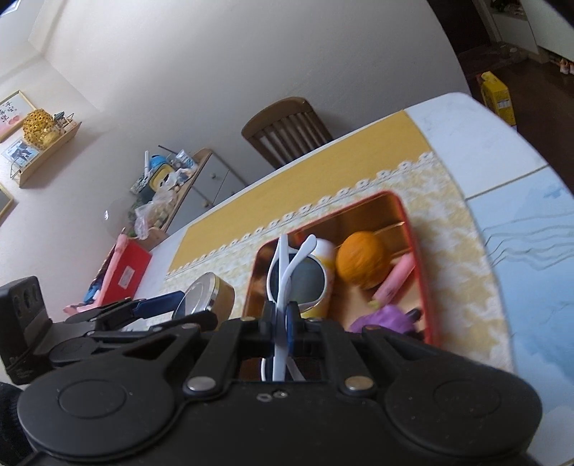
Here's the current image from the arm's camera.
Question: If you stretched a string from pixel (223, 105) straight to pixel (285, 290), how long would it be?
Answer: 124.2 centimetres

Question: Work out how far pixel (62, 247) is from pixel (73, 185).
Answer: 31.2 centimetres

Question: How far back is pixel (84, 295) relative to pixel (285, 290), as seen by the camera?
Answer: 71.6 centimetres

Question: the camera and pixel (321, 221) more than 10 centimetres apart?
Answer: yes

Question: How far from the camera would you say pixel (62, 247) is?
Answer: 84.0 centimetres

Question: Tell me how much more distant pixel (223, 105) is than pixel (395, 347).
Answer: 105.2 centimetres

